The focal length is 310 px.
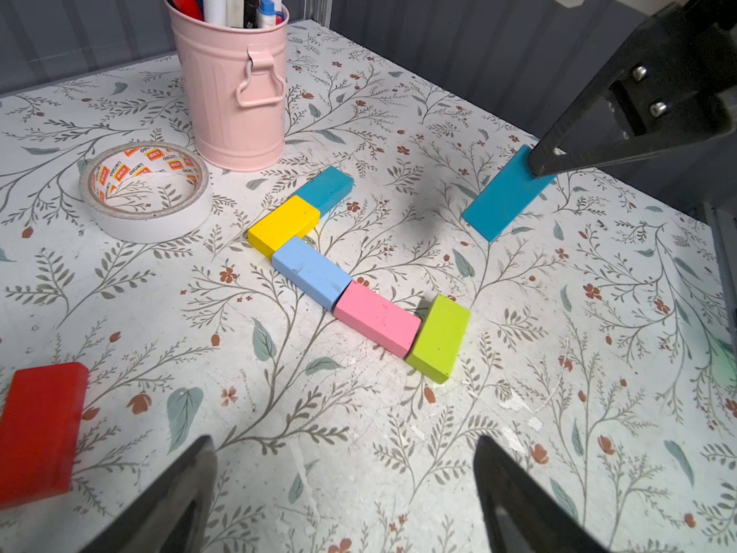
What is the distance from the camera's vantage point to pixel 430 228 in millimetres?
325

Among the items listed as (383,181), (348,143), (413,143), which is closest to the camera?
(383,181)

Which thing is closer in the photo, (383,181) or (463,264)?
(463,264)

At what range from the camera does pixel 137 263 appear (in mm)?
219

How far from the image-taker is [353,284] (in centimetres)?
24.2

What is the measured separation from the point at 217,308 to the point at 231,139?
0.499 ft

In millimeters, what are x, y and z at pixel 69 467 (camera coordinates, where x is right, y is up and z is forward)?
(-152, -91, 144)

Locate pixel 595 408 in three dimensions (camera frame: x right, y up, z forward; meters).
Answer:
(0.173, -0.095, 0.254)

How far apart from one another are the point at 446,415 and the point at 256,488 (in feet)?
0.419

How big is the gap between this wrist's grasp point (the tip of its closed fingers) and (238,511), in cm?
11.0

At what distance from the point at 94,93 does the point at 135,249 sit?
0.732 feet

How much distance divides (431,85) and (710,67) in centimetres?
41.6

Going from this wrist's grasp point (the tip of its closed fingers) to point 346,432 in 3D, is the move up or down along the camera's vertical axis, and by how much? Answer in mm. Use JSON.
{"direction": "down", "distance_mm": 42}

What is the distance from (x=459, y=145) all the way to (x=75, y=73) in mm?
493

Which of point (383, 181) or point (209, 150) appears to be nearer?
point (209, 150)

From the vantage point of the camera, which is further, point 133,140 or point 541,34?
point 541,34

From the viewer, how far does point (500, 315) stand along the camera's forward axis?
0.283 meters

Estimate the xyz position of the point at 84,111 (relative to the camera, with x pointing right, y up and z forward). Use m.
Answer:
(-0.293, 0.159, 0.294)

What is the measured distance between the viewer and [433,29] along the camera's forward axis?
550 mm

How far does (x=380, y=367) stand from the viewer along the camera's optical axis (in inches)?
8.87

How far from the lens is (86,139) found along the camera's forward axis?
0.896 ft

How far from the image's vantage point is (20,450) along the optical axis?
0.135 meters

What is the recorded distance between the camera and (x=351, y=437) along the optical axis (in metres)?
0.194

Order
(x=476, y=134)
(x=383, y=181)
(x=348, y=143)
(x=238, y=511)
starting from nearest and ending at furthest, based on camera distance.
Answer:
(x=238, y=511), (x=383, y=181), (x=348, y=143), (x=476, y=134)

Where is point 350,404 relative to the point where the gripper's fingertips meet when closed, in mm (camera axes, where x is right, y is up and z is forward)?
(-5, -29, 110)

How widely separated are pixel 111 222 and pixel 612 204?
563 mm

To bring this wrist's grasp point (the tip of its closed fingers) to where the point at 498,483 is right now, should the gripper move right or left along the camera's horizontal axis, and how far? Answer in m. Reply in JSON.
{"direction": "right", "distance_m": 0.041}
